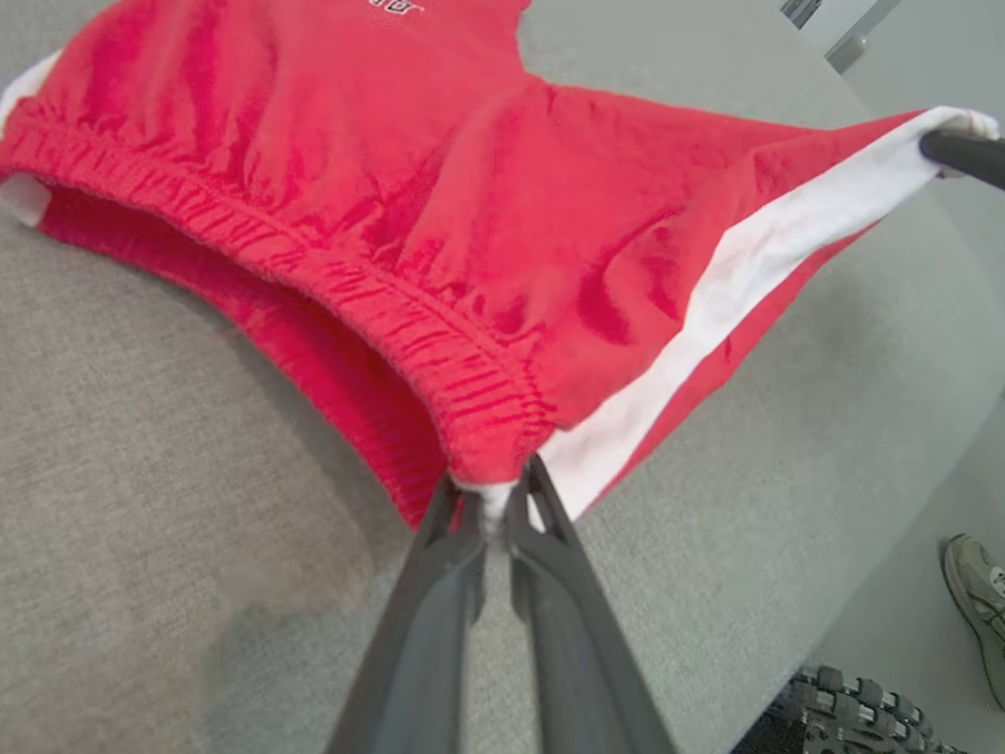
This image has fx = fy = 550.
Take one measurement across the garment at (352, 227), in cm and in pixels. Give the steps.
True size ≈ 25.6 cm
Edge pixels: (0, 135), (759, 334)
Size in the image = √((759 − 0)² + (334 − 135)²) = 785 px
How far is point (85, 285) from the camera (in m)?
0.17
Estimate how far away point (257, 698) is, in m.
0.15
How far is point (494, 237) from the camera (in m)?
0.21
